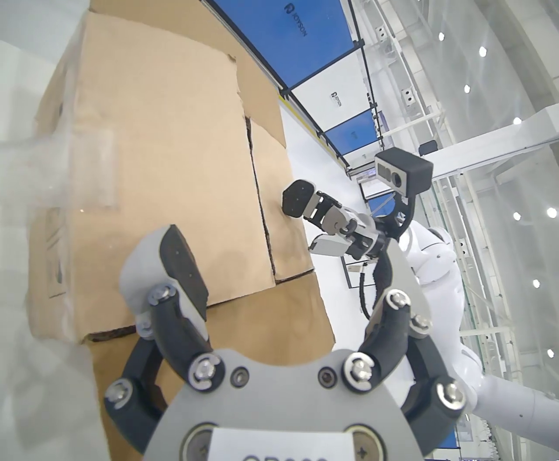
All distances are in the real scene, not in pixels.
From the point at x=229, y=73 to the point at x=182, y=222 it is 22 cm.
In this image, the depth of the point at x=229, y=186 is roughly 21 cm.
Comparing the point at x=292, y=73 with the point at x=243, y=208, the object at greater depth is the point at x=292, y=73.
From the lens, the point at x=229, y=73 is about 26 cm away.
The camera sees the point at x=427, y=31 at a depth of 470 cm.
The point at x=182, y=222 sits 16 cm from the camera.
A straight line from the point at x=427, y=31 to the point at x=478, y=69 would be 167 cm long.
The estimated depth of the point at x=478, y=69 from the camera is 417 cm.
